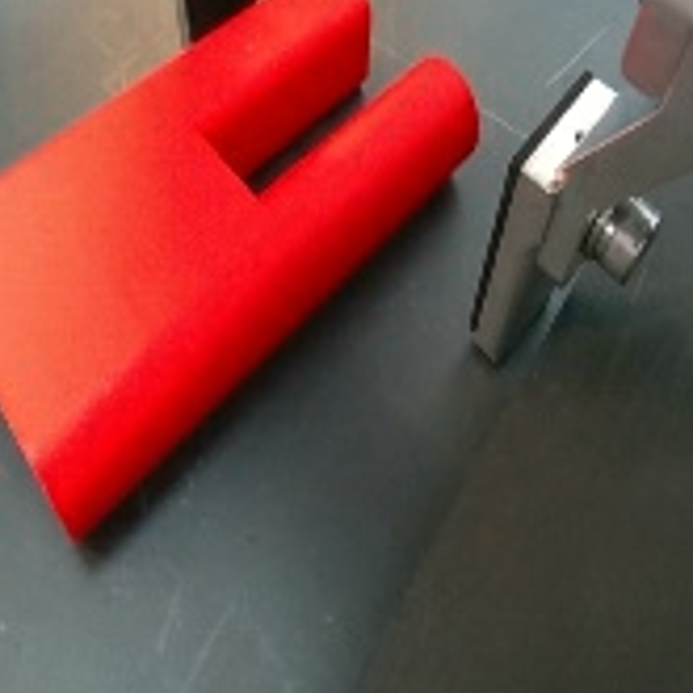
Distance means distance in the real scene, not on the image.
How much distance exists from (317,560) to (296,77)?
0.249ft

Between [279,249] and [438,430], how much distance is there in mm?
39

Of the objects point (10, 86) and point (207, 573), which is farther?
point (10, 86)

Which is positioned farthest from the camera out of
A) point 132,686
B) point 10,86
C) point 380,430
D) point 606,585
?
point 10,86

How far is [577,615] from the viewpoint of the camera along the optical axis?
0.079 metres

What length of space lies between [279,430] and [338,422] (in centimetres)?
1.1

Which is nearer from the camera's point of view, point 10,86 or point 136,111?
point 136,111

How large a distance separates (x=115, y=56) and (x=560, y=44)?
0.119 meters

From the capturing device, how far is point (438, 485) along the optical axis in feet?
0.389

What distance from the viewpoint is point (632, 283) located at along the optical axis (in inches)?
4.57

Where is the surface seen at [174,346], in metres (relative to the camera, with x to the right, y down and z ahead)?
(-0.028, 0.000, 0.106)

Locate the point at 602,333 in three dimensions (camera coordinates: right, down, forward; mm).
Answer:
(43, -2, 112)

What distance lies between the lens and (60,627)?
10.5 cm

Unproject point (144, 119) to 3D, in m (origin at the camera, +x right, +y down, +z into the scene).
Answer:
(-0.040, -0.034, 0.127)

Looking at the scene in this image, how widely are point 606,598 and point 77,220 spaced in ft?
0.311

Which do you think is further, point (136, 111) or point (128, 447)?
point (136, 111)

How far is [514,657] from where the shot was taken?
81 millimetres

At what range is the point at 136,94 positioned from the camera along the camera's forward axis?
130 mm

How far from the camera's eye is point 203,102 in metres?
0.130

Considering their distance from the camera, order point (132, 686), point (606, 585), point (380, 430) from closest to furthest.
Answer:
point (606, 585), point (132, 686), point (380, 430)

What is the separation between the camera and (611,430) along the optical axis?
9.5 cm

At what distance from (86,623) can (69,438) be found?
2.4 centimetres

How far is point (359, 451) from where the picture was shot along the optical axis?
0.120 m
